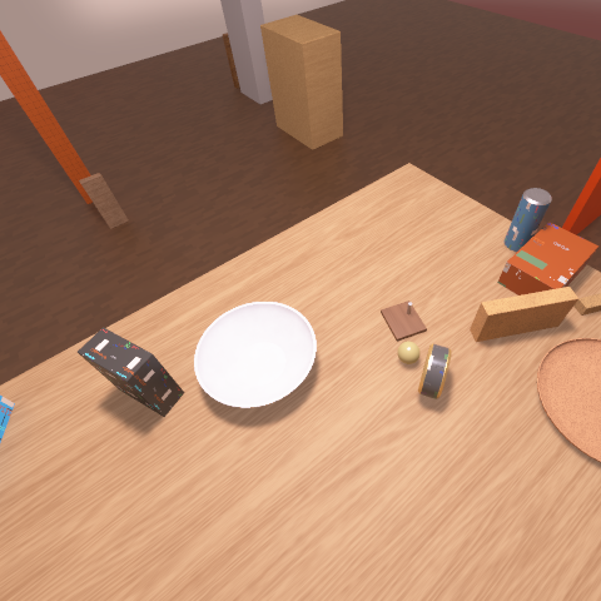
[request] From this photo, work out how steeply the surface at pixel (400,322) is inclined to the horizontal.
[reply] About 0°
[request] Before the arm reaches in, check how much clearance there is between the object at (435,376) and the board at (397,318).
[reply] About 6.0 cm
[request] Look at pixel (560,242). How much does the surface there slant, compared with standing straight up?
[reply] About 90°
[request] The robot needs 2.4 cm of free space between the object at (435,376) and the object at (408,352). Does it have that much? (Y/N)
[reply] N
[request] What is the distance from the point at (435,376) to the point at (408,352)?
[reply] About 8.0 cm
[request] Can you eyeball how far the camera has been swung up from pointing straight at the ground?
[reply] About 39°
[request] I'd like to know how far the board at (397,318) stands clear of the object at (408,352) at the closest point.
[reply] About 2.1 cm
